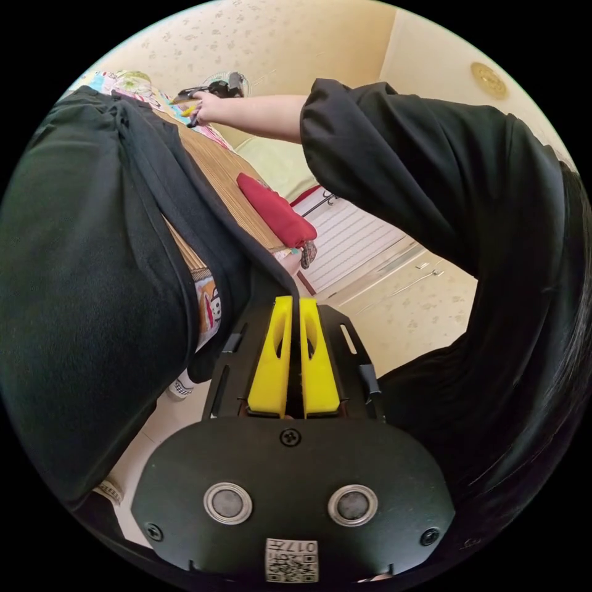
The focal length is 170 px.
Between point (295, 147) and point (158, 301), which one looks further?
point (295, 147)

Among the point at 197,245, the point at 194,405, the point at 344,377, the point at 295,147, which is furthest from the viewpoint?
the point at 295,147

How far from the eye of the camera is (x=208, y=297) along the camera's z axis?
18.6 centimetres

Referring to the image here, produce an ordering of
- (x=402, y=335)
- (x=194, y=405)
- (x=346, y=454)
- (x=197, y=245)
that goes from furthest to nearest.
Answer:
(x=402, y=335) → (x=194, y=405) → (x=197, y=245) → (x=346, y=454)

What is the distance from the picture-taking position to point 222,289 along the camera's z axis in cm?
21.1

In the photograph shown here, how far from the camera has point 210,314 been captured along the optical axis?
19.0cm

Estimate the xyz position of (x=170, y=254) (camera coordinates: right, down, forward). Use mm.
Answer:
(-126, -46, 139)

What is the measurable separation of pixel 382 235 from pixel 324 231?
0.773 metres

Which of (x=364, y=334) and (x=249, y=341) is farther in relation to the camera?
(x=364, y=334)

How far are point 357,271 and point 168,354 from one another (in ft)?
7.847

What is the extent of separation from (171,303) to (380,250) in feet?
8.045

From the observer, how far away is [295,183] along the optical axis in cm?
163.8

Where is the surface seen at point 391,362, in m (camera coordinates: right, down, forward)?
(0.411, 0.271, 0.684)

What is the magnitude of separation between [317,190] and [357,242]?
844 millimetres

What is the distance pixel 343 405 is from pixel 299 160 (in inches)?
85.17

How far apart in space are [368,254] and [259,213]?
196.4cm

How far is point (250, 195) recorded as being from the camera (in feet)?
1.867

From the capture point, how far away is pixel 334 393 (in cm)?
6.5

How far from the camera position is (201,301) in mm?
173

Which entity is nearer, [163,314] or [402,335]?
[163,314]

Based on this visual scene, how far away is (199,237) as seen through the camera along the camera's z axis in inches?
7.93

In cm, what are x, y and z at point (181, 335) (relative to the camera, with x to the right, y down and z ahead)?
(-11.4, 3.2, 14.4)

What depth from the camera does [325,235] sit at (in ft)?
7.089
